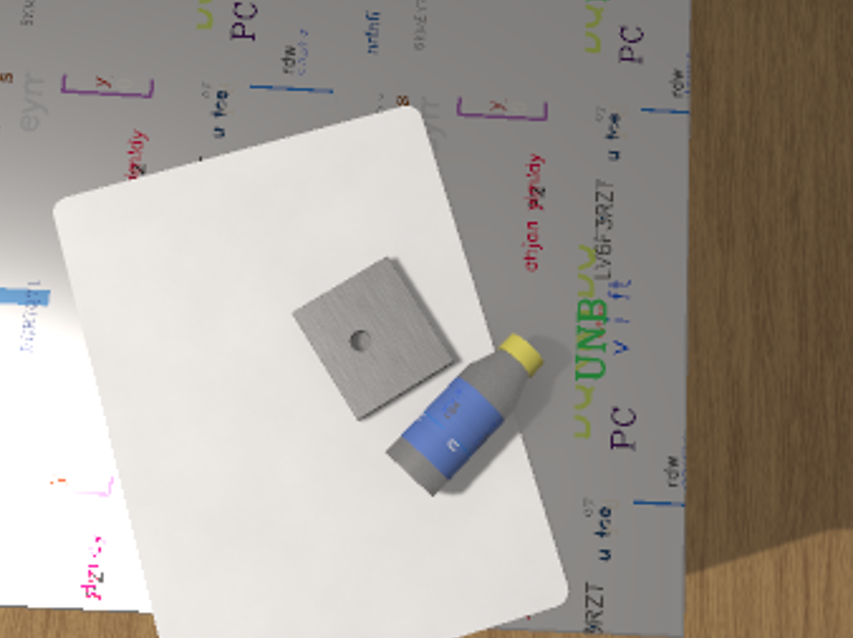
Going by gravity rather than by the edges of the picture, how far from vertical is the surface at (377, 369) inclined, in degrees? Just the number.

90

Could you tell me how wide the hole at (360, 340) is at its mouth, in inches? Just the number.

0.6

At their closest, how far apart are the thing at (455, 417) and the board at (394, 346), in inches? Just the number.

0.5

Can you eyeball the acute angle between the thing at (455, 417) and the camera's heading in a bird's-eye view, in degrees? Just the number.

44

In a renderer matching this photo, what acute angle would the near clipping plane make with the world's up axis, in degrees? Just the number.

78

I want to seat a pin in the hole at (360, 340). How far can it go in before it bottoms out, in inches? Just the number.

0.3

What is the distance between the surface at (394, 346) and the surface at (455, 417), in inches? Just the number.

2.9

